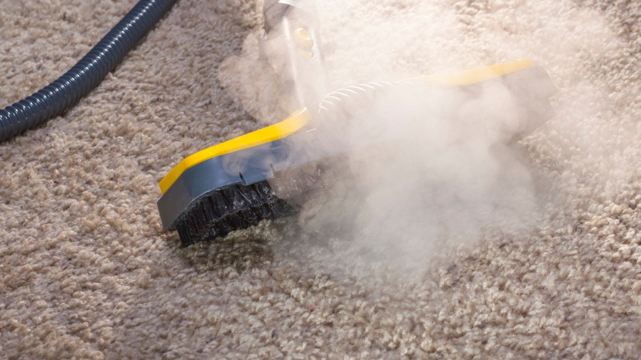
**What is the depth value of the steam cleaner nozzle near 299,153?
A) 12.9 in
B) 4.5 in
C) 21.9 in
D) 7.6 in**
C

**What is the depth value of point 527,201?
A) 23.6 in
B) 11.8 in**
A

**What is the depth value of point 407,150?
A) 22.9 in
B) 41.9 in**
A

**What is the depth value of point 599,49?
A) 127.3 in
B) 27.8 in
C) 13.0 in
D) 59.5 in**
B

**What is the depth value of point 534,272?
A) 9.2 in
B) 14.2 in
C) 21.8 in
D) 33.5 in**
C

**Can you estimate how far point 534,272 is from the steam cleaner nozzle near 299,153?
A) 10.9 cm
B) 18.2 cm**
B

